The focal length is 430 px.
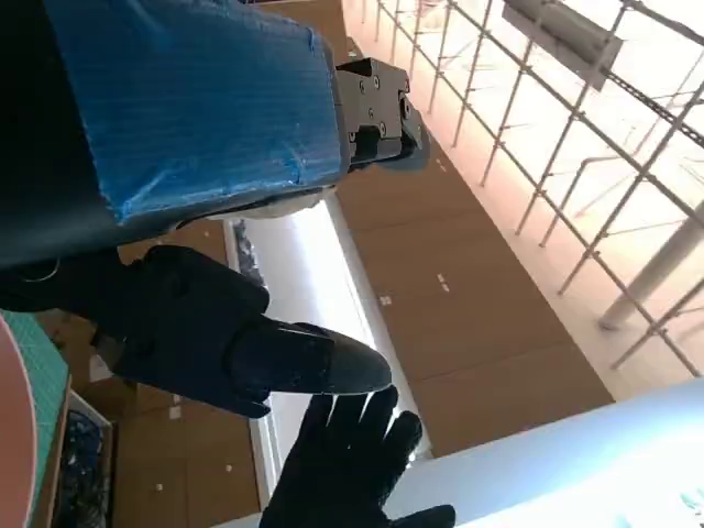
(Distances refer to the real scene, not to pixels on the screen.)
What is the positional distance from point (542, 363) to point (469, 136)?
82.70 inches

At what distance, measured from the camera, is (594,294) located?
8.781 ft

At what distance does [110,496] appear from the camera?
5.561ft

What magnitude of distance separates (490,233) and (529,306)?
20.32 inches

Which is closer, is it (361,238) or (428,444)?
(428,444)

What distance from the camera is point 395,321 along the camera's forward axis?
2.161 meters

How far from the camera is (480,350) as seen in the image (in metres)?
2.073

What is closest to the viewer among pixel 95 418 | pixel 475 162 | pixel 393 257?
pixel 95 418

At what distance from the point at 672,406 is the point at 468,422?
0.830m

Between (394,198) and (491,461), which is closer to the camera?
(491,461)

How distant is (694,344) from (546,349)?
968mm

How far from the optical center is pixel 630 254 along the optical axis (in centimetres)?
264.5

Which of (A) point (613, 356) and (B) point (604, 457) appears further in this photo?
(A) point (613, 356)

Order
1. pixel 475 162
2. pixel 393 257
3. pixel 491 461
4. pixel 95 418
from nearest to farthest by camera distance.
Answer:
pixel 491 461 → pixel 95 418 → pixel 393 257 → pixel 475 162

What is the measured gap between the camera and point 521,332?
2.142m

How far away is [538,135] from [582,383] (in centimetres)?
194.3

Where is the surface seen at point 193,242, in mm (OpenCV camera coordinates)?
(-959, -149, 2622)

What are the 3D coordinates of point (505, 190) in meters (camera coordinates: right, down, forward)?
(1.170, -0.575, 3.253)

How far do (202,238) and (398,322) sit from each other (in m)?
1.329

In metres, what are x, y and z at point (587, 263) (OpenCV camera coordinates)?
(1.519, -0.022, 2.744)

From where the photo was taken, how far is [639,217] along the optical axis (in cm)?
264.9

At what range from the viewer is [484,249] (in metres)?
2.461

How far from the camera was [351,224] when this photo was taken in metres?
2.555
